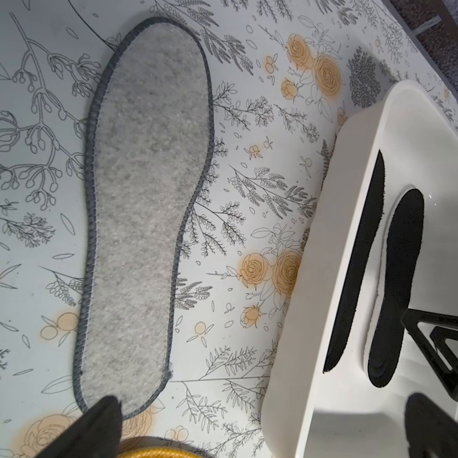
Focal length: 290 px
Can you see if the light grey felt insole at 152,128 is left of the fingertips? -> yes
Gripper vs the light grey felt insole at 152,128 in the camera picture: move up or move down to point straight at it? -> up
Is the black insole at 407,222 leftward or rightward of the gripper? -> right
How far forward until the jaws are level with the light grey felt insole at 152,128? -> roughly 15.9cm
In the direction the fingers point, how far is the black insole at 407,222 ahead of the jaws? -> roughly 27.5cm
